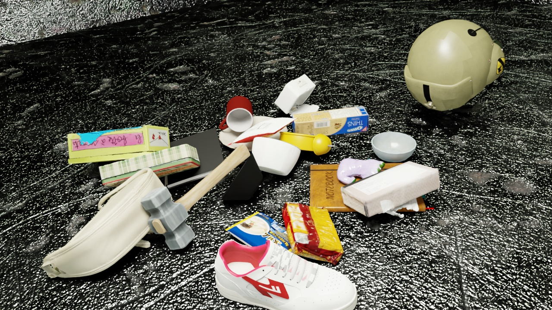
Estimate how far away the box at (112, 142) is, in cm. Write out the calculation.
Opposite edges: (68, 150), (169, 139)
Physical size ≈ 25.6 cm
Size in pixels = √((169 - 68)² + (150 - 139)²) = 102 px
Focal length ≈ 400 px
Distance from the camera = focal length × physical size / size in pixels = 400 × 25.6 / 102 = 100.4 cm
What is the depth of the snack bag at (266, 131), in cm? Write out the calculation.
Opposite edges: (228, 144), (291, 118)
Physical size ≈ 17.1 cm
Size in pixels = √((291 - 228)² + (144 - 118)²) = 68 px
Distance from the camera = focal length × physical size / size in pixels = 400 × 17.1 / 68 = 100.6 cm
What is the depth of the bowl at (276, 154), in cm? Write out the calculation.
Opposite edges: (251, 150), (297, 161)
Physical size ≈ 11.0 cm
Size in pixels = √((297 - 251)² + (161 - 150)²) = 47 px
Distance from the camera = focal length × physical size / size in pixels = 400 × 11.0 / 47 = 93.6 cm
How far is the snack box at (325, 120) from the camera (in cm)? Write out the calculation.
Opposite edges: (291, 125), (368, 117)
Physical size ≈ 21.5 cm
Size in pixels = √((368 - 291)² + (125 - 117)²) = 77 px
Distance from the camera = focal length × physical size / size in pixels = 400 × 21.5 / 77 = 111.7 cm
